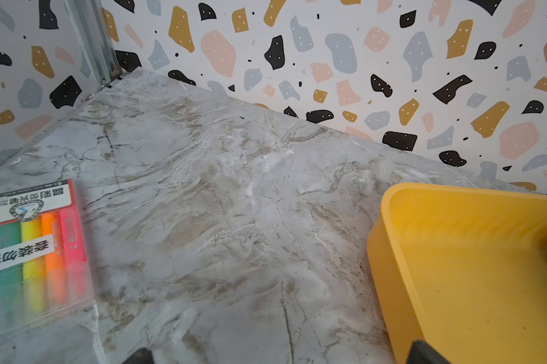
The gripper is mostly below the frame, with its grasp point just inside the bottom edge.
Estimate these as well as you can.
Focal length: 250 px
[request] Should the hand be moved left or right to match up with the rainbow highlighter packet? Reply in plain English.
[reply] In the photo, the rainbow highlighter packet is found to the left of the gripper.
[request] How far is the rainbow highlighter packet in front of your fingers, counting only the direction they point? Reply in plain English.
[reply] Along the gripper's pointing direction, the rainbow highlighter packet lies ahead of the fingertips by 3.7 in.
